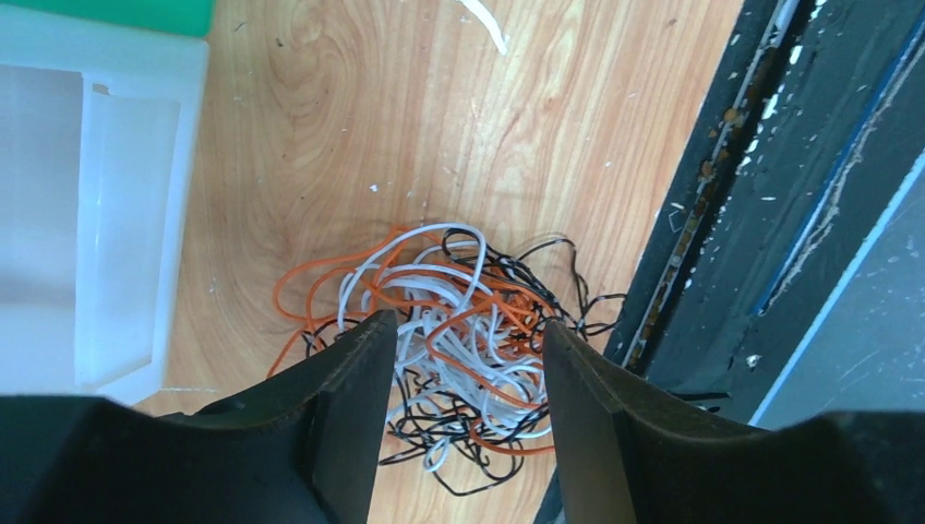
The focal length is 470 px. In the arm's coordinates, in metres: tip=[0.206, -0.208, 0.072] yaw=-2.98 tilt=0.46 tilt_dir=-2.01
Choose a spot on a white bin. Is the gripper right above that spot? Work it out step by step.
White bin: pixel (100, 81)
Going straight down, the gripper lands at: (446, 274)
Gap right in the image ≈ -0.083 m
Gap up in the image ≈ 0.073 m
Image right, in the arm's axes = (cos(yaw), sin(yaw)) = (cos(-2.98), sin(-2.98)) = (-0.987, -0.161)
Image up, in the arm's axes = (-sin(yaw), cos(yaw)) = (0.161, -0.987)
Move = gap right * image right + gap up * image up = -0.083 * (-0.987, -0.161) + 0.073 * (0.161, -0.987) = (0.094, -0.059) m
New position = tip + move = (0.206, -0.208) + (0.094, -0.059) = (0.300, -0.267) m
Distance to move = sqrt(0.094^2 + (-0.059)^2) = 0.111 m
Lined up (within 0.02 m)? 0.111 >= 0.02, so no
